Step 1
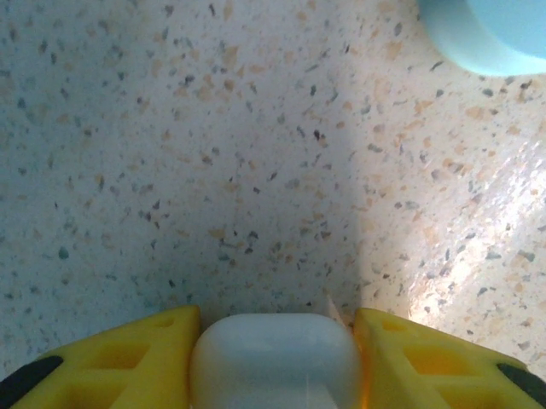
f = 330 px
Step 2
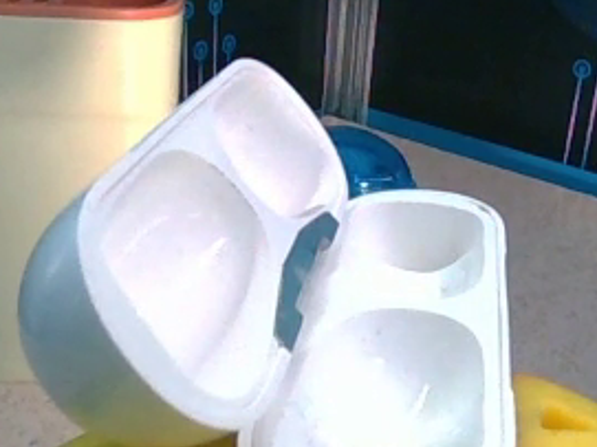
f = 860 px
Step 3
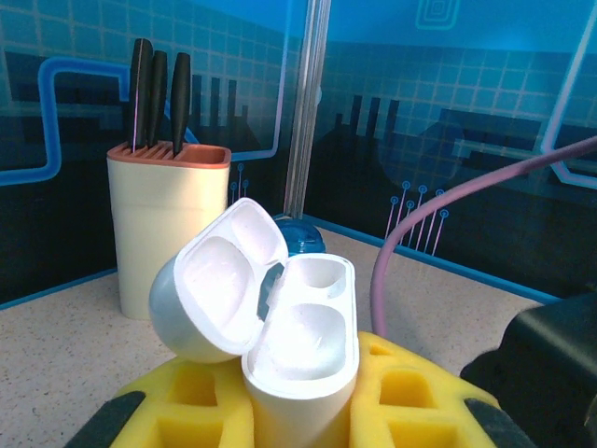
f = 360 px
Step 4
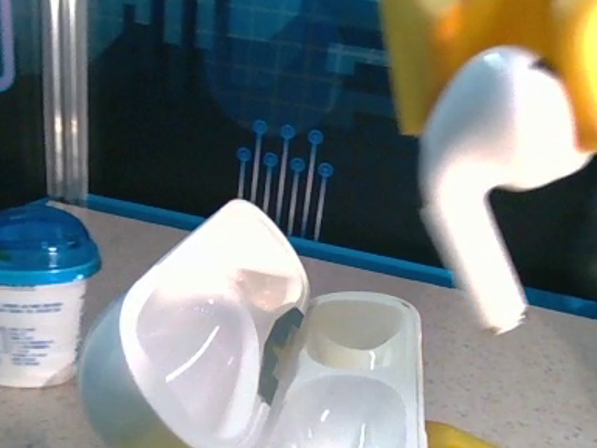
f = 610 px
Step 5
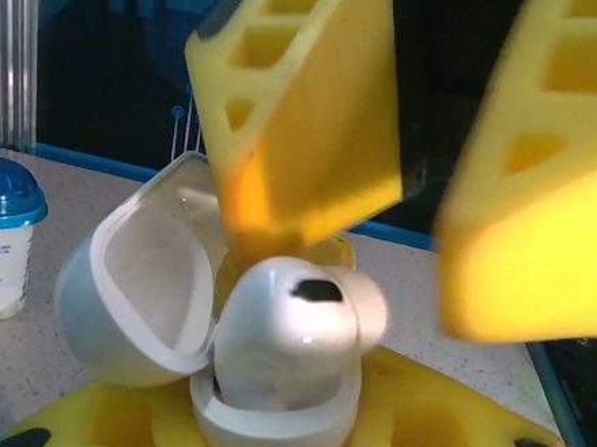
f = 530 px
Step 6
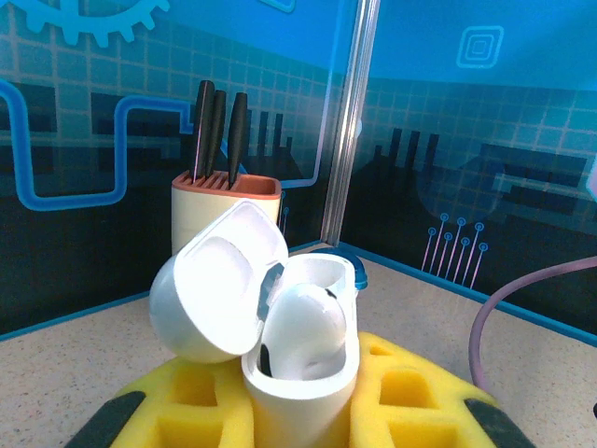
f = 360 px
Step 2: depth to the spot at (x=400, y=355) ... 3in
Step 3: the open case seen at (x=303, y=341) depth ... 3in
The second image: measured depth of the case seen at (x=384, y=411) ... 3in
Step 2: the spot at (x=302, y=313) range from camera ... 3in
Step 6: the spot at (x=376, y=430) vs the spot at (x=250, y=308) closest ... the spot at (x=376, y=430)
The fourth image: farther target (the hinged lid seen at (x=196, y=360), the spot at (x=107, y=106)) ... the spot at (x=107, y=106)
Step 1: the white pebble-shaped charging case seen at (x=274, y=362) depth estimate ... 3in
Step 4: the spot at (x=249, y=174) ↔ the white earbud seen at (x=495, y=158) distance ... 29in
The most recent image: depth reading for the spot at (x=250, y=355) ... 3in
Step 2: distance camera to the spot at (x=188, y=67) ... 30in
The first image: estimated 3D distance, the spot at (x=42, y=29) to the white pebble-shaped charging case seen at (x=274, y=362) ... 4in
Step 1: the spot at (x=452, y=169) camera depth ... 3in
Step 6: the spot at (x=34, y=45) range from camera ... 16in
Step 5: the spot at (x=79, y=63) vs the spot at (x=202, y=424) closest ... the spot at (x=202, y=424)
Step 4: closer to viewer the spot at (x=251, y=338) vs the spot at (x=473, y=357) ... the spot at (x=251, y=338)
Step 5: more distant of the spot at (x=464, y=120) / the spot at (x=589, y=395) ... the spot at (x=589, y=395)
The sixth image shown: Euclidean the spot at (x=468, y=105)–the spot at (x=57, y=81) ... 28in
